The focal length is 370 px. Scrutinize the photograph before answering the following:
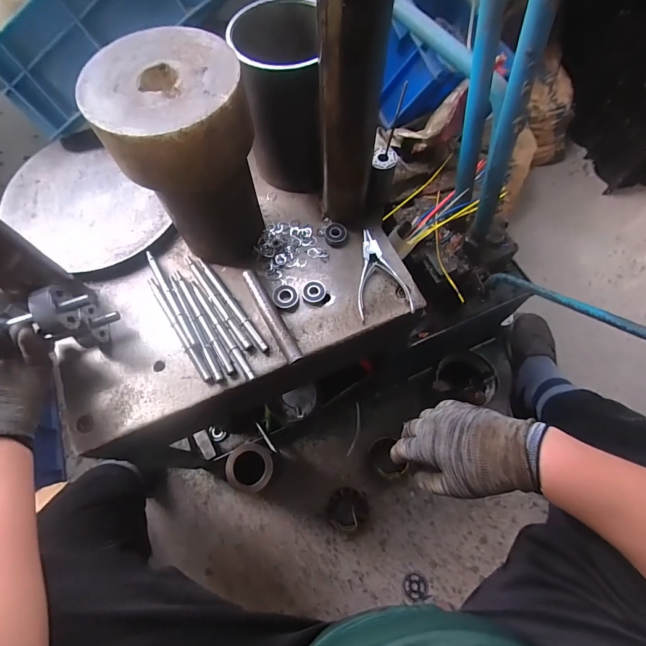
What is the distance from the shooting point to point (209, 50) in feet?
1.15

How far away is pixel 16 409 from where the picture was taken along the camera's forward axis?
0.34 m

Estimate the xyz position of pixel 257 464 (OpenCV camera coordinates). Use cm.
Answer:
(-12.4, 26.6, 70.1)

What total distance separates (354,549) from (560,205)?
40.76 inches

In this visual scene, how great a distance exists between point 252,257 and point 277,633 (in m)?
0.46

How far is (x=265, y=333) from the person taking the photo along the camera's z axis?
47.0 centimetres

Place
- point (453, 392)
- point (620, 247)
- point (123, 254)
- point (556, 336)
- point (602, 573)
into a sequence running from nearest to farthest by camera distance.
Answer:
point (602, 573) → point (123, 254) → point (453, 392) → point (556, 336) → point (620, 247)

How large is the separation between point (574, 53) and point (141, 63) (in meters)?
1.22

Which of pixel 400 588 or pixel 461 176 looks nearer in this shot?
pixel 461 176

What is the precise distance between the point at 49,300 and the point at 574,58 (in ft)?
4.54

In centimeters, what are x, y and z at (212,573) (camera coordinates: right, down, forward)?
(-22.0, 50.0, 74.4)

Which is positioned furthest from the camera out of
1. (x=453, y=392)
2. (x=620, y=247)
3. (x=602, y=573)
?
(x=620, y=247)

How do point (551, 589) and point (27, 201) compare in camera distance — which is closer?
point (551, 589)

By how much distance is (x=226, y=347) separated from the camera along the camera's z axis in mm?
455

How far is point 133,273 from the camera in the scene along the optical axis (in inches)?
19.90

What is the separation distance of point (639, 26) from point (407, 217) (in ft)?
2.77

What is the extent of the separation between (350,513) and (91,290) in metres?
0.61

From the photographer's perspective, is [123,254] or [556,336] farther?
[556,336]

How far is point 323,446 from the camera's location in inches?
32.58

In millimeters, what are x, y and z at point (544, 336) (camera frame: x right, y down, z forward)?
(532, 33, 895)

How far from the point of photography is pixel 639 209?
1062 millimetres

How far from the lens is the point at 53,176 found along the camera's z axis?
558 mm

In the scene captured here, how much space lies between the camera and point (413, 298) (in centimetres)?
48.6
